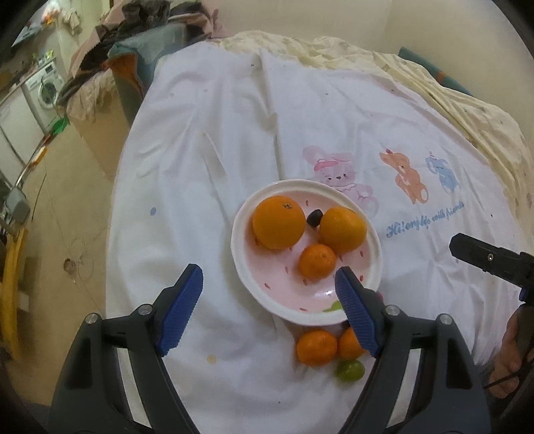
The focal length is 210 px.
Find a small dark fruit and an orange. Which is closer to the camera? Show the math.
Small dark fruit: pixel (314, 219), depth ≈ 27.4 cm
Orange: pixel (279, 219), depth ≈ 22.1 cm
Depths: 22.1 < 27.4
Answer: orange
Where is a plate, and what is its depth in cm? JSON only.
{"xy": [269, 274], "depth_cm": 23.1}
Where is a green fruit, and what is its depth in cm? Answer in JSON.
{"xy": [349, 371], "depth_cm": 16.4}
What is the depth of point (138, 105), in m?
0.315
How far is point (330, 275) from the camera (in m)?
0.247
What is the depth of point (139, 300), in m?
0.174
